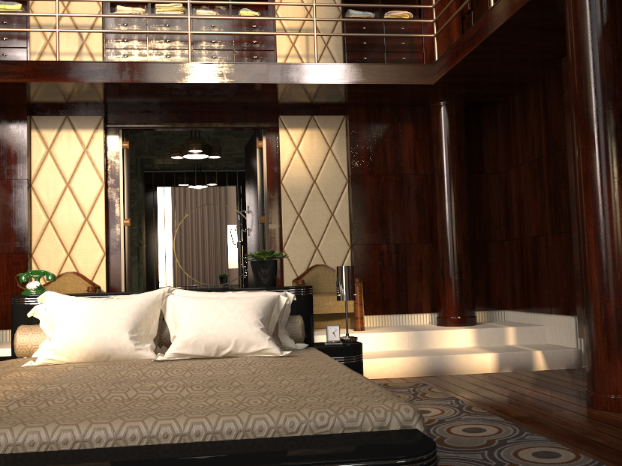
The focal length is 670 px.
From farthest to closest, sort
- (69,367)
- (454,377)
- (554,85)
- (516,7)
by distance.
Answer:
1. (554,85)
2. (454,377)
3. (516,7)
4. (69,367)

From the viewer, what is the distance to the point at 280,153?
581 cm

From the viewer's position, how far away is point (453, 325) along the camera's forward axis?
17.9ft

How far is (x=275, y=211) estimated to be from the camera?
19.4 ft

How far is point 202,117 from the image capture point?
5.86 m

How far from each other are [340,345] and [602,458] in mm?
1248

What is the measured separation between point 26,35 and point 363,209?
3.24m

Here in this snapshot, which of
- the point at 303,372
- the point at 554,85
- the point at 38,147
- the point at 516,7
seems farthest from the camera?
the point at 38,147

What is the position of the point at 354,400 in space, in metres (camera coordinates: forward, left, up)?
(1.70, -0.11, -0.43)

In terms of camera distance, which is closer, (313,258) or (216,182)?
(313,258)

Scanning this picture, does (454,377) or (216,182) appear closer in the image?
(454,377)

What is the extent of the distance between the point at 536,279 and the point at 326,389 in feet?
12.9

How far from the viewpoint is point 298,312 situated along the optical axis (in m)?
3.50

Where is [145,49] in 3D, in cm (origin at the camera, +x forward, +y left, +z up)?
(575, 144, 160)

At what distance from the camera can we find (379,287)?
5763 millimetres

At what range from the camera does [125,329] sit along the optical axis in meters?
2.64

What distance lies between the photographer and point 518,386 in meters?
4.11

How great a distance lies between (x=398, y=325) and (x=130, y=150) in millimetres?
3487

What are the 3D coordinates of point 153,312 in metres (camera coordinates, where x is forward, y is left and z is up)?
(2.78, 0.66, -0.34)

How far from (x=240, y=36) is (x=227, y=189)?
216 cm

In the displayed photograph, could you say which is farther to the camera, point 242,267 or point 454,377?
point 242,267

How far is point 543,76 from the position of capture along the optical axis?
17.1 feet

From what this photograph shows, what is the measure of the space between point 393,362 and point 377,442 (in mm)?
3190
